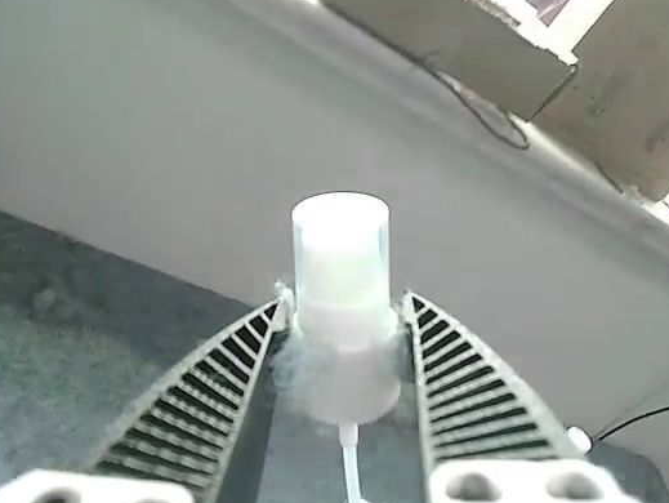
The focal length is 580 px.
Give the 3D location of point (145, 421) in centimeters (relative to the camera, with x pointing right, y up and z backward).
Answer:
(-3.1, -2.8, -9.7)

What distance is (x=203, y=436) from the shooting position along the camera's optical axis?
0.312ft

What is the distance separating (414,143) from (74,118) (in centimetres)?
27.4

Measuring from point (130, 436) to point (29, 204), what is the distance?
1.456 feet

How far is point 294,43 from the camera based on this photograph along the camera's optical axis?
42.0cm

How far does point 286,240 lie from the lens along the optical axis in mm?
530

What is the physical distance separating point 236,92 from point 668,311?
0.507m

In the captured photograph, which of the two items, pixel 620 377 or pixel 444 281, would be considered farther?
pixel 620 377

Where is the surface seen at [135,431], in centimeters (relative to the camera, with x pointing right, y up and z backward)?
(-3.2, -2.9, -9.5)

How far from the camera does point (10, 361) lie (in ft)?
1.269

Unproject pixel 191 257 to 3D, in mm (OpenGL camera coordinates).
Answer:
(-130, -5, -526)

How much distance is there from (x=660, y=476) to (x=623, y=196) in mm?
433

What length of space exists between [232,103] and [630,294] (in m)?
0.449

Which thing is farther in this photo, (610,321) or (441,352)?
(610,321)

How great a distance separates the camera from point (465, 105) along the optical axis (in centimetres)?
44.5

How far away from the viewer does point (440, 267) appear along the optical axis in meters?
0.570

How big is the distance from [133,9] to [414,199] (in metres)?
0.275

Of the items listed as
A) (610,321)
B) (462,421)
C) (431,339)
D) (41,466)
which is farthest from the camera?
(610,321)

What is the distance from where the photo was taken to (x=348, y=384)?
12.3 centimetres

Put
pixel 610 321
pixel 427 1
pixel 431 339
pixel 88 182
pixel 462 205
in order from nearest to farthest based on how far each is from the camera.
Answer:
pixel 431 339 < pixel 427 1 < pixel 88 182 < pixel 462 205 < pixel 610 321

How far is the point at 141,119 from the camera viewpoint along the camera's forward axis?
1.477ft

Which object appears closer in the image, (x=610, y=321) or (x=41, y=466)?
(x=41, y=466)

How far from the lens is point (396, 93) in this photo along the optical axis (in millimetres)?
452
